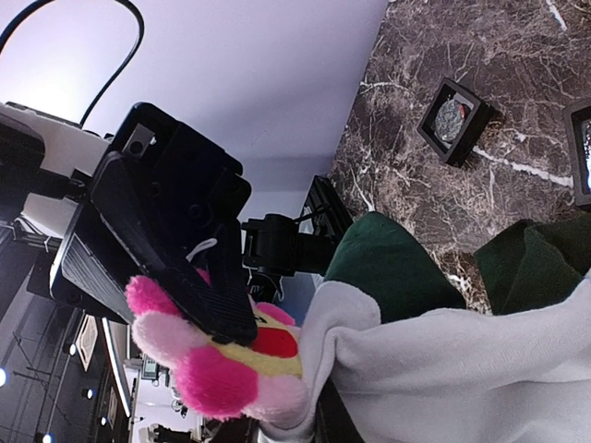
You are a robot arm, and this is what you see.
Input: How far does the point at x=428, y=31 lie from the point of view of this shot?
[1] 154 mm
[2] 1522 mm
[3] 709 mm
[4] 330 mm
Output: [4]
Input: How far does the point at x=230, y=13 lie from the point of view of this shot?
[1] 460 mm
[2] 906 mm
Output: [1]
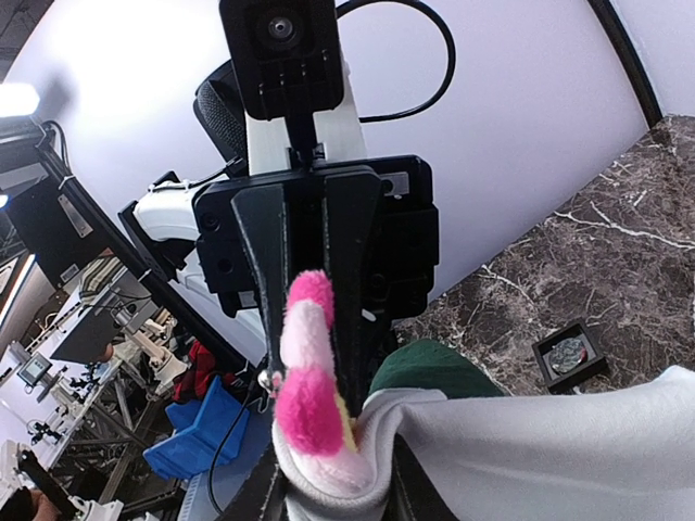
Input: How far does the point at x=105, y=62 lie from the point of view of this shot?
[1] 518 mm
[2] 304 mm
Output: [1]
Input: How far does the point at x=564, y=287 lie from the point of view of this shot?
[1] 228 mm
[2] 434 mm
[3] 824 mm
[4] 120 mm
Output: [2]
